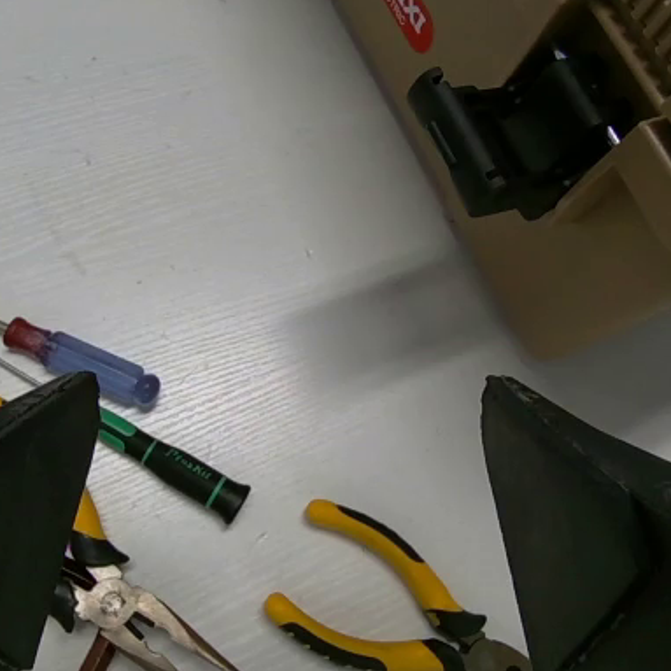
To hold on to the green-handled screwdriver located at (177,468) with a single half-width crop, which side should I cut away, right or left?
=> right
If the green-handled screwdriver located at (177,468) stays put and the black side latch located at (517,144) is nudged so they separate, which way is the black side latch nudged, left or right, as the camera sees it?
=> right
Which side of the image has the black side latch in it, right or left?
=> right
